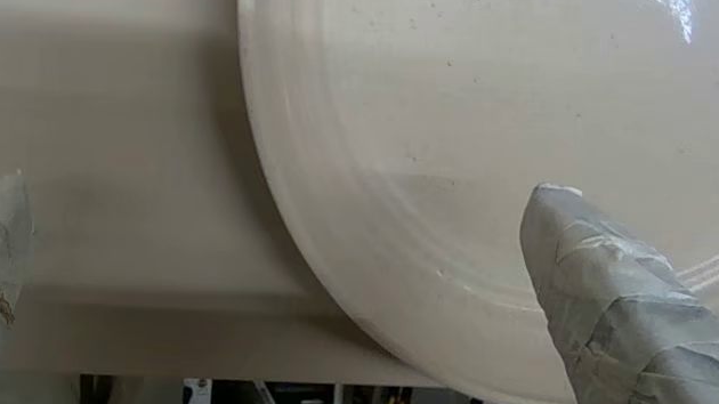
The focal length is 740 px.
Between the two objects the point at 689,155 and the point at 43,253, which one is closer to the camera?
the point at 43,253

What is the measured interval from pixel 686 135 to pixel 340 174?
9.5 centimetres

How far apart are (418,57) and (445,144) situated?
2.3 centimetres

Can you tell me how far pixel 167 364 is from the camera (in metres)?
0.185

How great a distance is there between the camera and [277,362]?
0.643 ft

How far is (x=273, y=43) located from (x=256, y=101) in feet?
0.042

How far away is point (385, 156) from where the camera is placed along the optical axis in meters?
0.183

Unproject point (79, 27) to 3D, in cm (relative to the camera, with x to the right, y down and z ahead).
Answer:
(-5.9, -3.7, 15.1)

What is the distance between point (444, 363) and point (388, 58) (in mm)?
74

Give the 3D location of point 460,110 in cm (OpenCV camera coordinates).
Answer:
(2.3, -2.2, 18.8)

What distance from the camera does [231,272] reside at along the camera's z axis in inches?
7.18

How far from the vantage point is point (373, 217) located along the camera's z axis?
0.597ft

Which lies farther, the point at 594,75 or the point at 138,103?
the point at 594,75

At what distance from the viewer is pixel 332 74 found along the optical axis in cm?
17.1

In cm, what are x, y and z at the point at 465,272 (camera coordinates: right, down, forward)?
(2.6, 1.8, 19.7)

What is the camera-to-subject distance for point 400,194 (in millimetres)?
187

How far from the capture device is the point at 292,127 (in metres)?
0.163

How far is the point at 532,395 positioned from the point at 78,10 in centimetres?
14.2

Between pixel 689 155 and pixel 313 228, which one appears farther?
pixel 689 155

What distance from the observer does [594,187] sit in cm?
20.8
